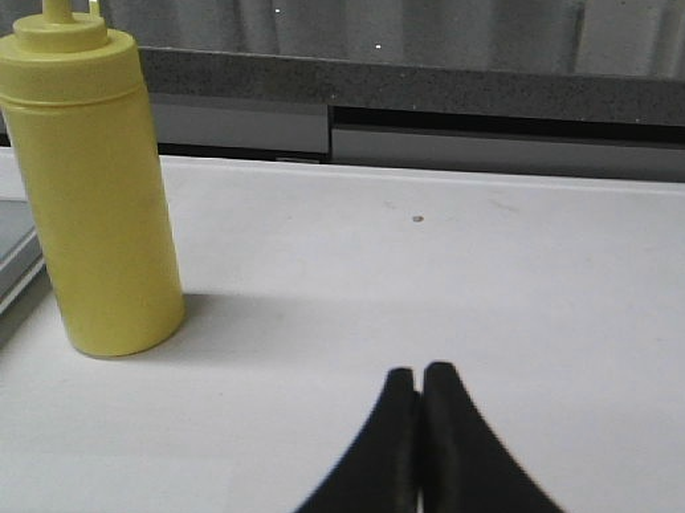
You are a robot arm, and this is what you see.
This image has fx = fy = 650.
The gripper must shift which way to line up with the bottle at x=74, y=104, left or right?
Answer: left
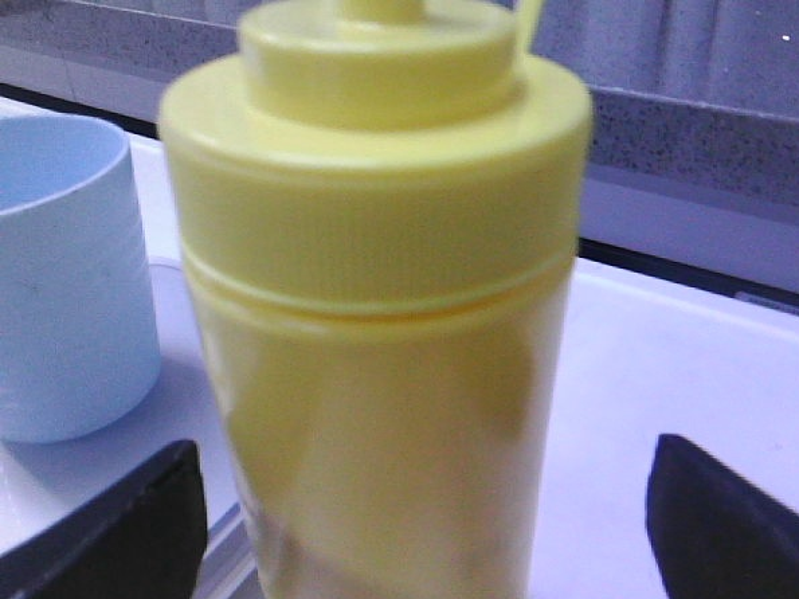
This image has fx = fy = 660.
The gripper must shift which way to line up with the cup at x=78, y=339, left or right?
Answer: left
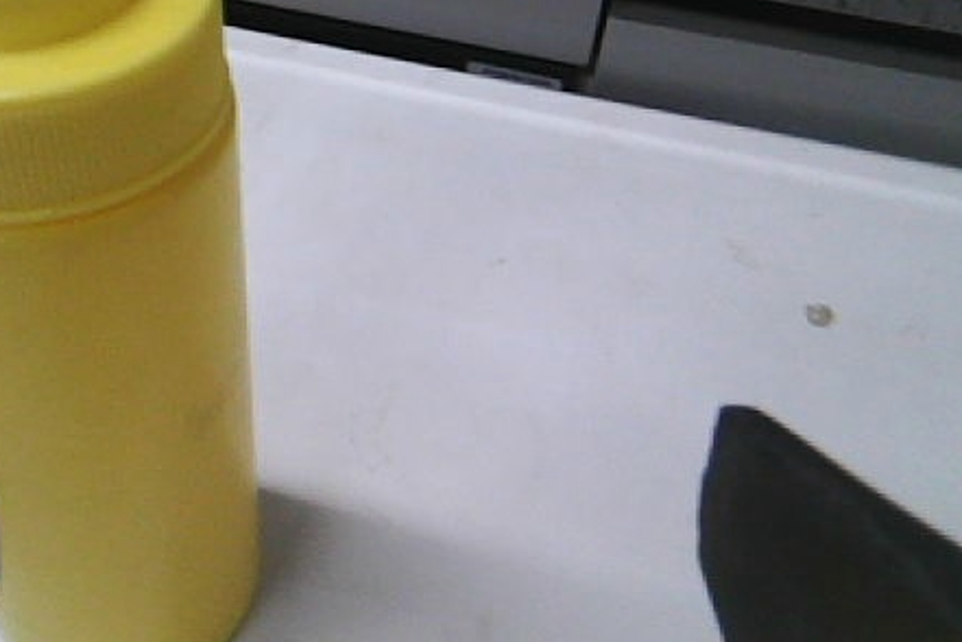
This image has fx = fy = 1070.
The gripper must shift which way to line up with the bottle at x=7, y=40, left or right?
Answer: left
